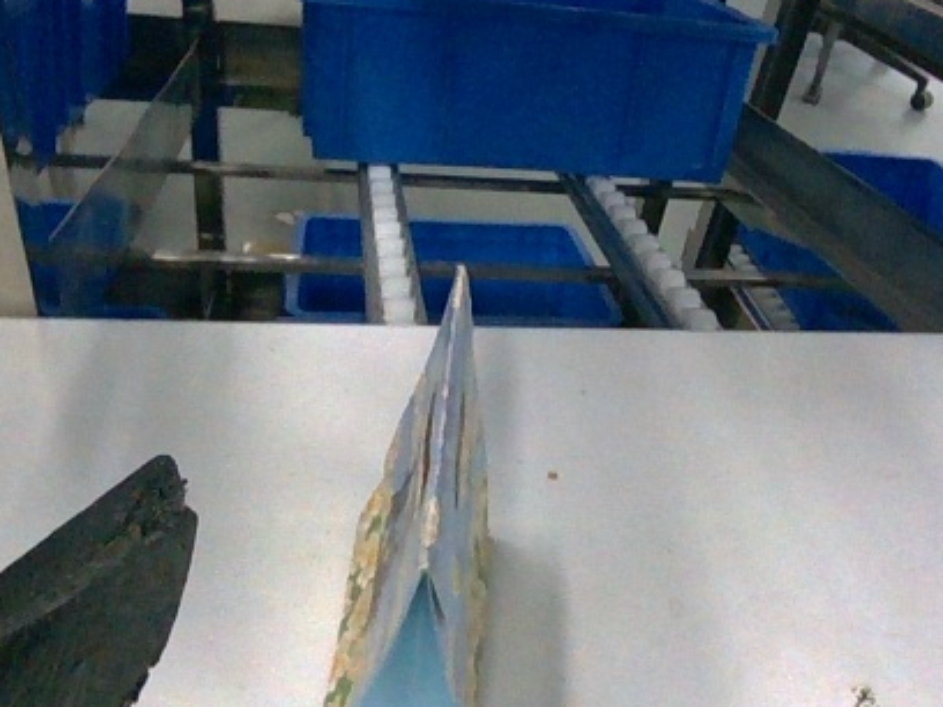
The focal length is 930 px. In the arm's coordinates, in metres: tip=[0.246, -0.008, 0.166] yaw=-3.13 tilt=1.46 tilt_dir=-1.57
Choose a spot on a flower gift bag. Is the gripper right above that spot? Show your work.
Flower gift bag: pixel (417, 594)
Where the gripper would land: below the picture
Offset right in the picture ~ -0.014 m
Offset up in the picture ~ 0.074 m
Picture right, in the arm's axes = (cos(yaw), sin(yaw)) = (cos(-3.13), sin(-3.13)) = (-1.000, -0.012)
Picture up, in the arm's axes = (-sin(yaw), cos(yaw)) = (0.012, -1.000)
Move = offset right * picture right + offset up * picture up = -0.014 * (-1.000, -0.012) + 0.074 * (0.012, -1.000) = (0.015, -0.074) m
Goal = tip + move = (0.246, -0.008) + (0.015, -0.074) = (0.261, -0.082) m
Distance to move = sqrt(0.015**2 + (-0.074)**2) = 0.076 m
Lined up (within 0.02 m)? 0.076 >= 0.02, so no
